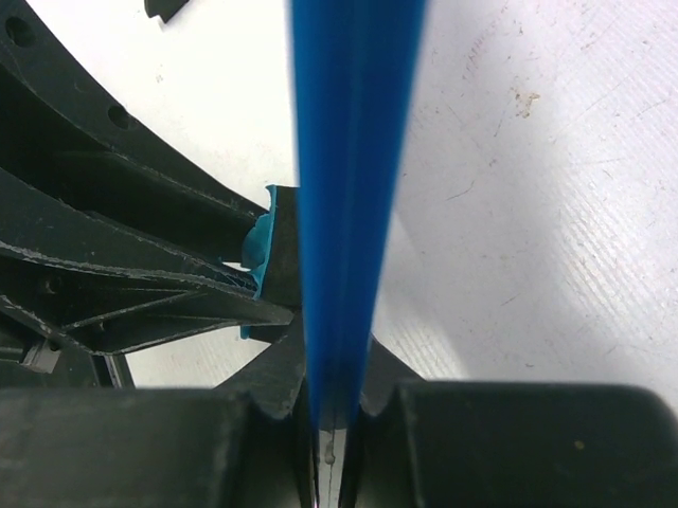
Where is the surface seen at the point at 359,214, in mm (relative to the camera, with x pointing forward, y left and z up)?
(51, -2, 4)

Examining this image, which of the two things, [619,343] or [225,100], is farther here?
[225,100]

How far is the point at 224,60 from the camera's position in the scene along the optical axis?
1.228ft

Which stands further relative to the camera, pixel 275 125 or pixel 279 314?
pixel 275 125

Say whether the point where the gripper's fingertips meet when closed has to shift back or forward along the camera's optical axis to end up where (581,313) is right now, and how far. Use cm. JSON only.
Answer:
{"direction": "forward", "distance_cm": 9.0}

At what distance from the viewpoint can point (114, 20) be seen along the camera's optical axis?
447 mm

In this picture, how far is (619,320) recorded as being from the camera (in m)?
0.231

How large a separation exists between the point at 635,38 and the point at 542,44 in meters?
0.046

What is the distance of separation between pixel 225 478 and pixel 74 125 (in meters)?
0.125

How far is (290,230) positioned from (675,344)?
0.200 meters

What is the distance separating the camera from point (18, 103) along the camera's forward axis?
0.122 meters

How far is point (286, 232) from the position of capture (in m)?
0.141

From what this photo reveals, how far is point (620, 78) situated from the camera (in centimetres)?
24.7

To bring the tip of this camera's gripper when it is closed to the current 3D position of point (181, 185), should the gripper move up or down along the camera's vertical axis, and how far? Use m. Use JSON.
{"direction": "up", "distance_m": 0.040}

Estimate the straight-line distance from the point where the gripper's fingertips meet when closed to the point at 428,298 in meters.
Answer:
0.139

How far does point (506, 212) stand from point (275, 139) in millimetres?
174

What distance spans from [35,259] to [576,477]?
12.7 centimetres

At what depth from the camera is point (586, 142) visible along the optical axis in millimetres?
250

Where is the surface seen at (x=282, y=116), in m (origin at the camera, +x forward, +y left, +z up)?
(0.341, 0.042, 0.102)

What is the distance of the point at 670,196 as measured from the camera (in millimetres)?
229

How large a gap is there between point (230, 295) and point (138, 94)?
342mm

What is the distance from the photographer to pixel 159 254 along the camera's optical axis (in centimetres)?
13.5

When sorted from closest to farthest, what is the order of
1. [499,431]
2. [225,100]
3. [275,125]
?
[499,431], [275,125], [225,100]

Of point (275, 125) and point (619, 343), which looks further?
point (275, 125)

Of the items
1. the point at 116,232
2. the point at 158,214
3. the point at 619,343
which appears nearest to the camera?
the point at 116,232

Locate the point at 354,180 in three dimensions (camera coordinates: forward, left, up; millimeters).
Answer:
(48, -2, 8)

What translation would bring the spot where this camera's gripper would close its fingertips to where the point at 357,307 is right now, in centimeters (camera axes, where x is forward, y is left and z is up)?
(-8.8, -0.6, 1.1)
